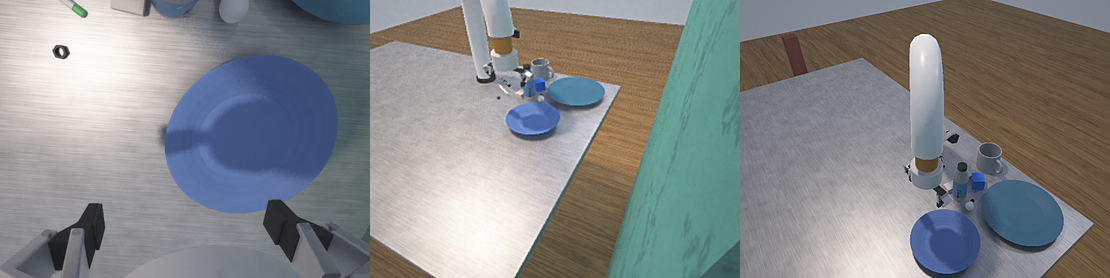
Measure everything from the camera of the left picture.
lens-to-spot at (117, 15) distance (cm): 22.1
distant one of the plate seen at (251, 133), the nut seen at (57, 53): plate
more distant of the spot at (94, 38) / the spot at (88, 132): spot at (88, 132)
